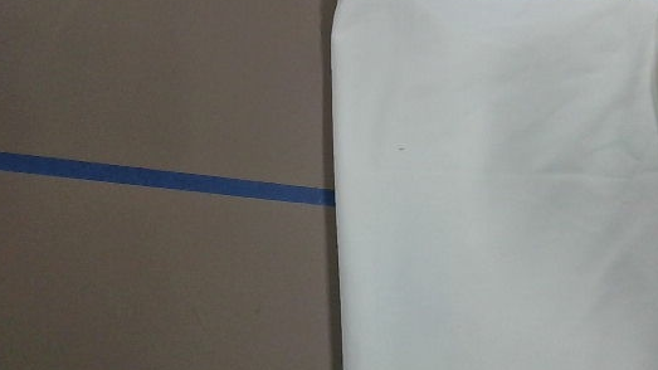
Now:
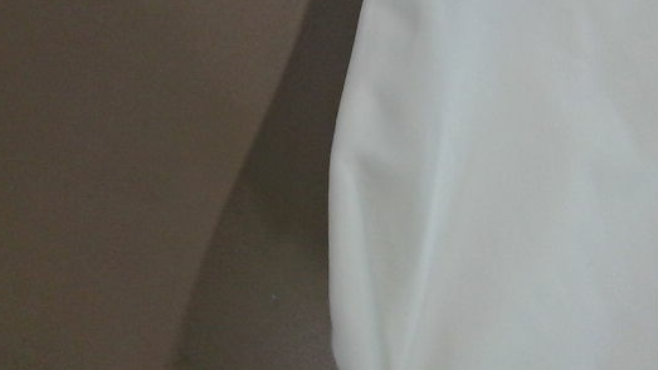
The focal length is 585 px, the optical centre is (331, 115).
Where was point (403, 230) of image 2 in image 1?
out of view
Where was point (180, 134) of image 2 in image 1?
out of view
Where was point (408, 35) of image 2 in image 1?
out of view
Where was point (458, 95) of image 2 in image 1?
out of view
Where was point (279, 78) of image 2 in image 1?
out of view
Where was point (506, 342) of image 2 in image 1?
out of view
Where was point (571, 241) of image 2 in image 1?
out of view
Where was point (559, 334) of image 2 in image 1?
out of view
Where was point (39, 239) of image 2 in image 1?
out of view
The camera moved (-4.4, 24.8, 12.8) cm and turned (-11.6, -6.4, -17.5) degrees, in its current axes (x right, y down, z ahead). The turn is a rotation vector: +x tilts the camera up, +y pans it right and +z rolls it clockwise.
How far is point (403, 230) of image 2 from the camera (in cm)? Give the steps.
In image 1: out of view, so can't triangulate
Estimated depth ~ 19.1 cm
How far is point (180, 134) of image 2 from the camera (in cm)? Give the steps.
In image 1: out of view, so can't triangulate
Estimated depth ~ 20.2 cm
